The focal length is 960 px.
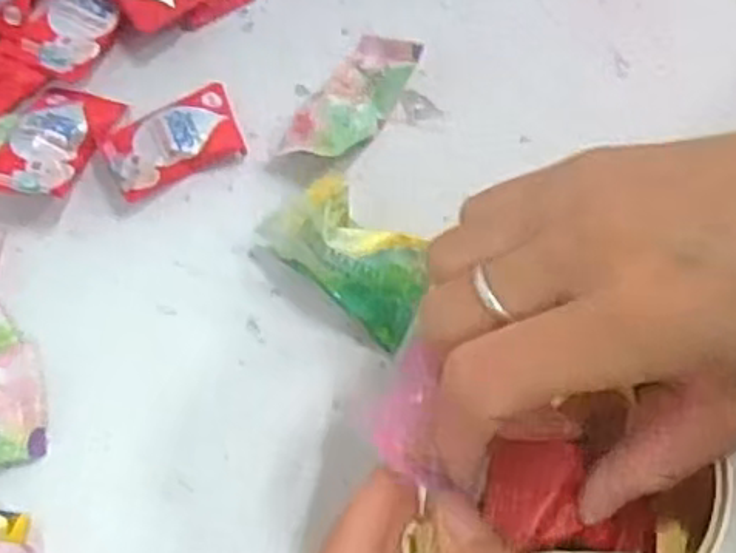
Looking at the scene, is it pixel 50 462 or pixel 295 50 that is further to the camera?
pixel 295 50

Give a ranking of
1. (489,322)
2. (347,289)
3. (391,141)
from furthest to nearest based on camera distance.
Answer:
1. (391,141)
2. (347,289)
3. (489,322)

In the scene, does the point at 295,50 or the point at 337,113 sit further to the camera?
the point at 295,50

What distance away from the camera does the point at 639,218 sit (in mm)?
230

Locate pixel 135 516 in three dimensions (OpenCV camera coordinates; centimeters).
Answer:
(-7.7, 7.9, 31.8)

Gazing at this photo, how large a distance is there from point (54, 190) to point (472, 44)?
6.77 inches

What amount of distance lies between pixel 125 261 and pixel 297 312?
0.07 metres

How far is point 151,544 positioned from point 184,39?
20.0cm

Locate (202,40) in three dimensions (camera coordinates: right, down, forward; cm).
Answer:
(-6.7, -9.6, 39.2)

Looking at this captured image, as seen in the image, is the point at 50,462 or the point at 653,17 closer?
the point at 50,462

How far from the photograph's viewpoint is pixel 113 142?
14.56 inches

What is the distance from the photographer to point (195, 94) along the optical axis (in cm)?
37.4

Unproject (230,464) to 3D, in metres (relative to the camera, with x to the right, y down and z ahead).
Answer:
(-0.046, 0.063, 0.323)

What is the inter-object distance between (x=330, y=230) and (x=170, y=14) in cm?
12.7

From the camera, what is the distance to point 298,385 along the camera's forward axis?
13.07 inches

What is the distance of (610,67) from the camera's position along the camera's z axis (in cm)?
37.2

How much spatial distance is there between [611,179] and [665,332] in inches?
1.79

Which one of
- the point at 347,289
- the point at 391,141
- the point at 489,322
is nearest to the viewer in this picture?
the point at 489,322

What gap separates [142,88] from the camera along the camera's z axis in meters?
0.39

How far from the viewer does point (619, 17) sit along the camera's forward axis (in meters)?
0.38

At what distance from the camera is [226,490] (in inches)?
12.57

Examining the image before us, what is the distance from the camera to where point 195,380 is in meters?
0.34

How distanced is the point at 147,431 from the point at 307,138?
0.12 m
